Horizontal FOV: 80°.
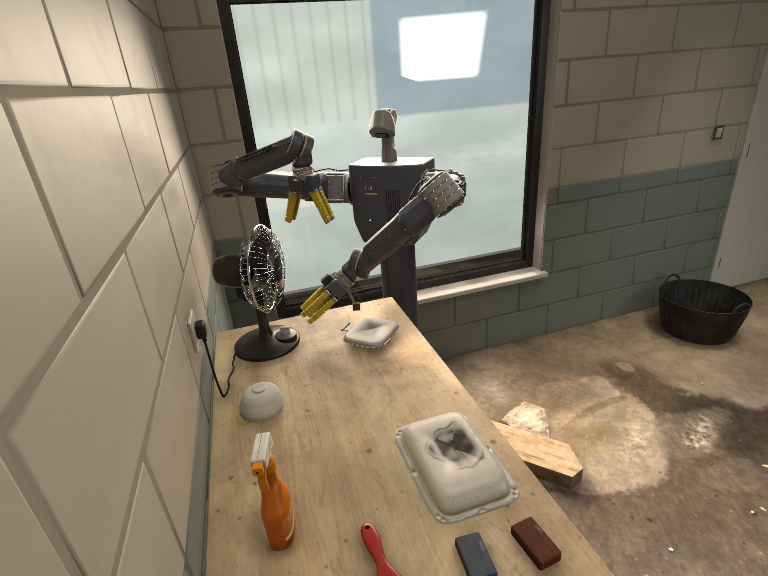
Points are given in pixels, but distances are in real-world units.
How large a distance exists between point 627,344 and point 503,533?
8.160 feet

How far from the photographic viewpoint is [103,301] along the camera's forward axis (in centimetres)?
58.2

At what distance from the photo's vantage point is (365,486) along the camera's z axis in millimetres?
939

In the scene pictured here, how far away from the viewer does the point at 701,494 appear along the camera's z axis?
1.89 meters

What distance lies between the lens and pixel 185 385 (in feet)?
3.15

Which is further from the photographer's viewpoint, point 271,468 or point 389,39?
point 389,39

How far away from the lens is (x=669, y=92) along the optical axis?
2.66m

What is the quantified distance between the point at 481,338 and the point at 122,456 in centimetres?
258.1

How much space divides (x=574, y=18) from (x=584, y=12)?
62 millimetres

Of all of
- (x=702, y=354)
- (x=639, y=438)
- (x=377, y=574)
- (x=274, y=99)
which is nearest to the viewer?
(x=377, y=574)

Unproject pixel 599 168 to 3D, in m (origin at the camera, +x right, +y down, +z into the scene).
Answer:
(1.287, -0.714, 2.714)

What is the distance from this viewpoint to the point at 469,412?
3.671 feet

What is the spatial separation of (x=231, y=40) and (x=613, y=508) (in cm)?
254.7

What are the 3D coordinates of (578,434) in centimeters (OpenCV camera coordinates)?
(95.8, 72.2, 224.0)

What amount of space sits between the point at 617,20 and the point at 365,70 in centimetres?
198.1

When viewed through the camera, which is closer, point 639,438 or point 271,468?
point 271,468

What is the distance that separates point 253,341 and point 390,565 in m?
0.85

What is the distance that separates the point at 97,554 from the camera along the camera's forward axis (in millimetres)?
432

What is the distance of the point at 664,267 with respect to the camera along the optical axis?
3.20m

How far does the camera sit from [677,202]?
300.5 centimetres

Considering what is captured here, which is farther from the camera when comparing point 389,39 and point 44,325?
point 389,39

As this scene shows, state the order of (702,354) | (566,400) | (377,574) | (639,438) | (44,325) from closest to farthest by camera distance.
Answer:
(44,325), (377,574), (639,438), (566,400), (702,354)

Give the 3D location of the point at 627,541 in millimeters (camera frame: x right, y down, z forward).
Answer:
(925, 963, 1726)
